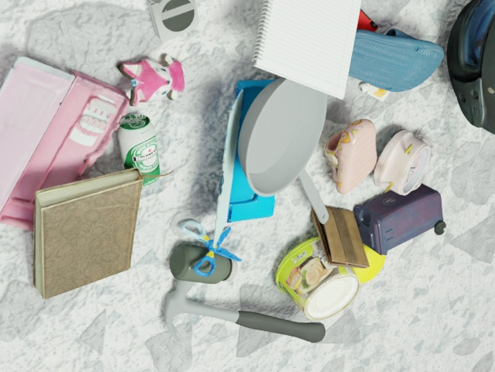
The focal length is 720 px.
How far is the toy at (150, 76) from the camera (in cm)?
99.2
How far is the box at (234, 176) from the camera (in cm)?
112.9
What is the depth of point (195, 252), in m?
1.169
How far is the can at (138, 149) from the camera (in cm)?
103.2
